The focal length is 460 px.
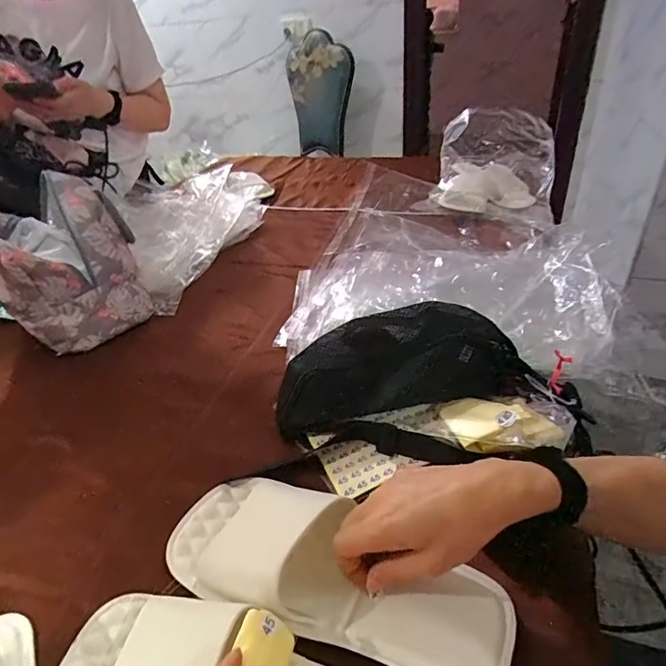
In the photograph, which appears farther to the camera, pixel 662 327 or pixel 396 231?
pixel 662 327

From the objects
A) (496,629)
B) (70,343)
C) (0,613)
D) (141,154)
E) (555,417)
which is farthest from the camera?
(141,154)

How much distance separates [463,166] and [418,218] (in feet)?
0.654

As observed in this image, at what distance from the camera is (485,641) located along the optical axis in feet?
1.033

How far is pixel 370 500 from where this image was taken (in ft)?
1.115

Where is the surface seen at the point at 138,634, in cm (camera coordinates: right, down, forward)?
(-13.7, 21.3, 32.5)

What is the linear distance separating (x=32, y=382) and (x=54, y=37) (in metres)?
0.743

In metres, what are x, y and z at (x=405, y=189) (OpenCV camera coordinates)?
(0.104, -0.206, 0.662)

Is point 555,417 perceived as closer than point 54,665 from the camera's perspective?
No

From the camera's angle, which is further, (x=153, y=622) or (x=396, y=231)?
(x=396, y=231)

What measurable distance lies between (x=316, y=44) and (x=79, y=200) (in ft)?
6.895

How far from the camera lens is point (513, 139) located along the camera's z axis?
1.063 metres

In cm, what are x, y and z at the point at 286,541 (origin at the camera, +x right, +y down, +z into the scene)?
(-3.6, 16.1, 35.5)

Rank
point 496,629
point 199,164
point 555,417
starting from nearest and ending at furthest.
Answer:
point 496,629, point 555,417, point 199,164

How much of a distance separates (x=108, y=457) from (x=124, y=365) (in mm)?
164

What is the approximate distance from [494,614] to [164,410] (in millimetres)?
399

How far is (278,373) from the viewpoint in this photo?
59.2 cm

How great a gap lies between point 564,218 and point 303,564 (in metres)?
2.412

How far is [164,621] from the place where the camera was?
1.069ft

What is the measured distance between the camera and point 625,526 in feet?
1.147

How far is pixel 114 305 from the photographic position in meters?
0.659

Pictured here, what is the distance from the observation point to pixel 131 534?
1.369ft

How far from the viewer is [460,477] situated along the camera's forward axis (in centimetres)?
32.5
